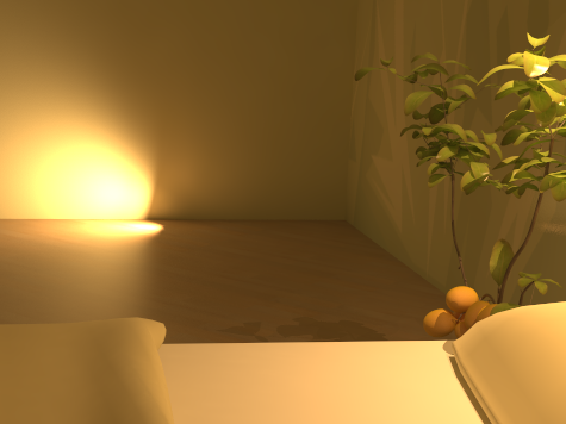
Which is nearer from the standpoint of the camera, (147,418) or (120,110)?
(147,418)

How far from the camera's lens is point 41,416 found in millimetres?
1296

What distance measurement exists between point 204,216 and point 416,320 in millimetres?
1550

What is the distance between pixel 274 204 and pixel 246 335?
1668mm

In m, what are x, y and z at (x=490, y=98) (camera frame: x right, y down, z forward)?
(0.62, -0.34, 3.25)

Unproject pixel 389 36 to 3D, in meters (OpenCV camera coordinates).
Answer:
(0.41, -0.68, 4.16)

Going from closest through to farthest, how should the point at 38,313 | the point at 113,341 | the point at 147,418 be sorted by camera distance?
1. the point at 147,418
2. the point at 113,341
3. the point at 38,313

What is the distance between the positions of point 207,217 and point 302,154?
1.62 feet

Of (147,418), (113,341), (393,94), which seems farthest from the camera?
(393,94)

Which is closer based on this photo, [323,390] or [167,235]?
[323,390]

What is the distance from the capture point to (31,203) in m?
4.41

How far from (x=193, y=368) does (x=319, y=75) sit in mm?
3099

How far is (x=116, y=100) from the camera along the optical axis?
441 cm

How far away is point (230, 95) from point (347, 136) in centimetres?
55

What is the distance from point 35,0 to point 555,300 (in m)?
2.48

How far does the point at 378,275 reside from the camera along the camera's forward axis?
3791 millimetres

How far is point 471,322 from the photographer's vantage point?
208 centimetres

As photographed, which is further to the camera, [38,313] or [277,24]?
[277,24]

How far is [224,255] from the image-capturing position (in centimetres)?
397

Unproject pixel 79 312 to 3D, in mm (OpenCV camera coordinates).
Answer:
(-615, 304, 3149)

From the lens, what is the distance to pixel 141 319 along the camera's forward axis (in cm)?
161

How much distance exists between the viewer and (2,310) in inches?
123

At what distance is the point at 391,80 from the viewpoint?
4.14 meters
